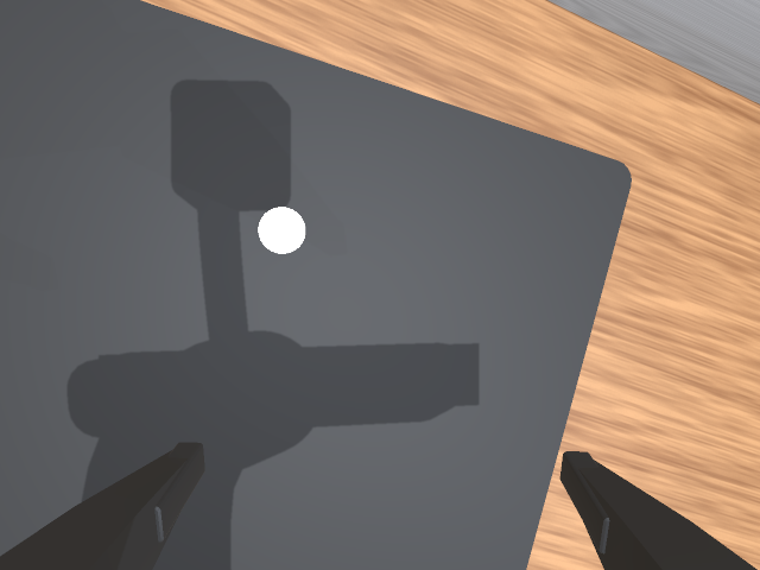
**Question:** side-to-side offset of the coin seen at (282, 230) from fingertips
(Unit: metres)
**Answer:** left 0.047 metres

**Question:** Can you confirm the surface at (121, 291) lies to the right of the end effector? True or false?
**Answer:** false

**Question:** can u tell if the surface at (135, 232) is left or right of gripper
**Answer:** left

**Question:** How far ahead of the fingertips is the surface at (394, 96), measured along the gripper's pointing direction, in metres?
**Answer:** ~0.111 metres

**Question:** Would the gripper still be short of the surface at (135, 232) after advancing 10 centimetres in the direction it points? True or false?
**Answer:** false

